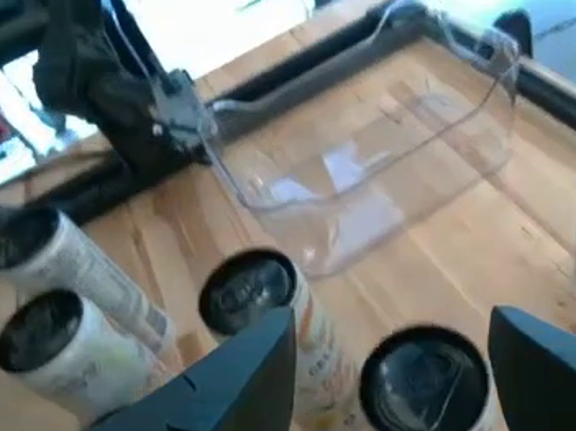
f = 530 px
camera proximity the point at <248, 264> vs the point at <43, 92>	point at <248, 264>
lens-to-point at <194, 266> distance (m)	0.529
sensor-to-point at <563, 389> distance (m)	0.071
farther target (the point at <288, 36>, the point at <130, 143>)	point at <288, 36>
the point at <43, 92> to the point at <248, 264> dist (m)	0.368
